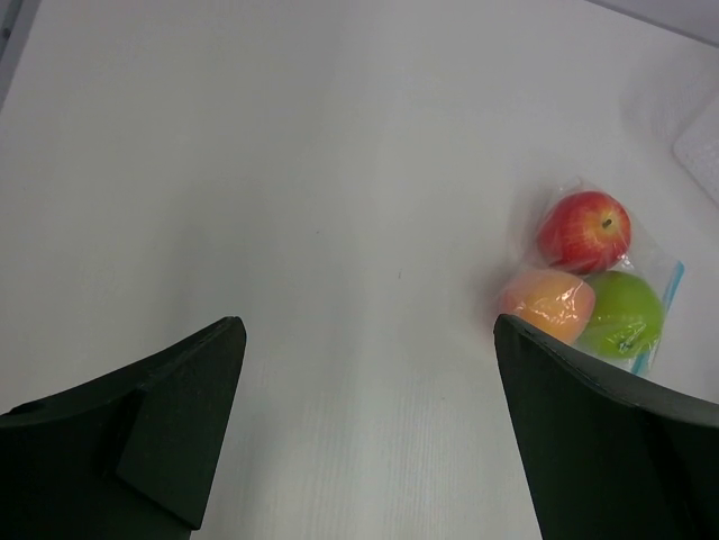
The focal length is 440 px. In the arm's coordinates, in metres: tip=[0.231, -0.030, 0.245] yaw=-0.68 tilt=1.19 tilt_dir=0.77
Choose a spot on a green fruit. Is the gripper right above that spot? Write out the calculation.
Green fruit: pixel (627, 315)
Spot straight below the gripper: (291, 375)
Error right in the picture: about 0.283 m
Error up in the picture: about 0.053 m
Picture right, in the arm's axes = (cos(yaw), sin(yaw)) = (cos(-0.68), sin(-0.68)) = (0.778, -0.629)
Picture up, in the arm's axes = (-sin(yaw), cos(yaw)) = (0.629, 0.778)
Move = error right * picture right + error up * picture up = 0.283 * (0.778, -0.629) + 0.053 * (0.629, 0.778) = (0.254, -0.137) m
Target = tip + move = (0.231, -0.030) + (0.254, -0.137) = (0.485, -0.167) m
Length of the move = sqrt(0.254^2 + (-0.137)^2) = 0.289 m
Lined up (within 0.02 m)? 0.289 >= 0.02, so no
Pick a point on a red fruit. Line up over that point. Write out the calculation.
Red fruit: pixel (585, 233)
Spot straight below the gripper: (291, 375)
Error right in the picture: about 0.255 m
Error up in the picture: about 0.129 m
Picture right, in the arm's axes = (cos(yaw), sin(yaw)) = (cos(-0.68), sin(-0.68)) = (0.778, -0.629)
Picture up, in the arm's axes = (-sin(yaw), cos(yaw)) = (0.629, 0.778)
Move = error right * picture right + error up * picture up = 0.255 * (0.778, -0.629) + 0.129 * (0.629, 0.778) = (0.280, -0.060) m
Target = tip + move = (0.231, -0.030) + (0.280, -0.060) = (0.511, -0.090) m
Length of the move = sqrt(0.280^2 + (-0.060)^2) = 0.286 m
Lined up before the move (within 0.02 m)? 0.286 >= 0.02, so no
